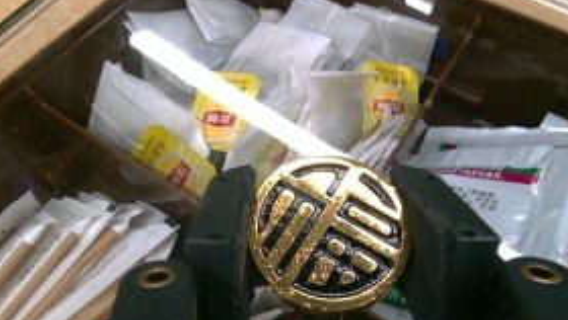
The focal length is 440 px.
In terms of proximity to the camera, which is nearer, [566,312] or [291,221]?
[566,312]

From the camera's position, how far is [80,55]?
0.557 ft

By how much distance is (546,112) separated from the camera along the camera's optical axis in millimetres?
186

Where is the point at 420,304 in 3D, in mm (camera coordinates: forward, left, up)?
(80, -25, -27)

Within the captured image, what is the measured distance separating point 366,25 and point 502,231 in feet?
0.317

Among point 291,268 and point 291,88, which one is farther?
point 291,88

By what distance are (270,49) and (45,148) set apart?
98 mm

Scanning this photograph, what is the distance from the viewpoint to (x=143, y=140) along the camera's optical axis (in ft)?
0.539

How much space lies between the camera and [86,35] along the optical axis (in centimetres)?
17.0

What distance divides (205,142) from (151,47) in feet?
0.167

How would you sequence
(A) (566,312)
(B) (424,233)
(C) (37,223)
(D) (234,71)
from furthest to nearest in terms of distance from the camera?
(D) (234,71), (C) (37,223), (B) (424,233), (A) (566,312)

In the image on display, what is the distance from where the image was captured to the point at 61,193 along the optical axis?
0.592 feet

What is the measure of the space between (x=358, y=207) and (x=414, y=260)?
0.049 feet

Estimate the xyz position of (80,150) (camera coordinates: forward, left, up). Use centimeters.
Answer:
(17.2, 8.0, 0.4)

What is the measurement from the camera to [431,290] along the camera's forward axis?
77mm

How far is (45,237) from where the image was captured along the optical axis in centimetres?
15.3

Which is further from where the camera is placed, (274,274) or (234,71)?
(234,71)

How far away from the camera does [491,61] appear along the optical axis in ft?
0.601

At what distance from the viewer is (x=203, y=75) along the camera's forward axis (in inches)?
7.00

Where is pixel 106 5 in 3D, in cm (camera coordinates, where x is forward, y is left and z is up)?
(17.4, 7.0, 6.1)

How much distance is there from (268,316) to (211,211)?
53 mm

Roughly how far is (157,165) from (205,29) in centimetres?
6.6

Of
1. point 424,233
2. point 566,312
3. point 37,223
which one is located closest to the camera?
point 566,312
